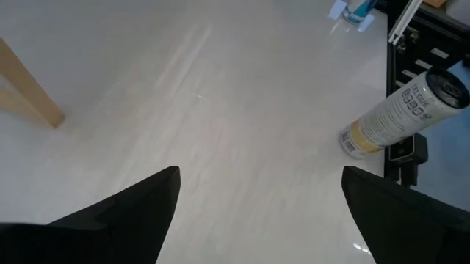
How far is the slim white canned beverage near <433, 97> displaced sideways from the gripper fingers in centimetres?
right by 19.7
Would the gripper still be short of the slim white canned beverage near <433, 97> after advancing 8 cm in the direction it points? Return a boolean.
true
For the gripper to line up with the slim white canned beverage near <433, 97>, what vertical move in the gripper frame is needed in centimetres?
up by 0.7
